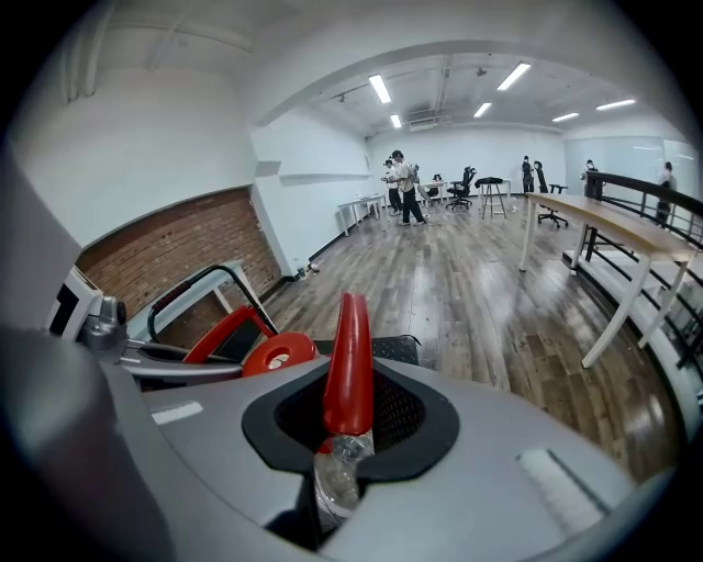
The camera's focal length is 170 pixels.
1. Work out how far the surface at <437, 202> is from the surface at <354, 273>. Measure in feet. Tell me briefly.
Roughly 16.8 feet.
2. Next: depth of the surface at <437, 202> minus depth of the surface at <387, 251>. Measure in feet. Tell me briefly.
The surface at <437, 202> is farther by 9.3 feet.
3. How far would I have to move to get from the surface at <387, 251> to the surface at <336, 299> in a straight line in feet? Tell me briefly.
That's roughly 3.8 feet.
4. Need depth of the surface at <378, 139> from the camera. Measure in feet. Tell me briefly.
16.5 feet or so.
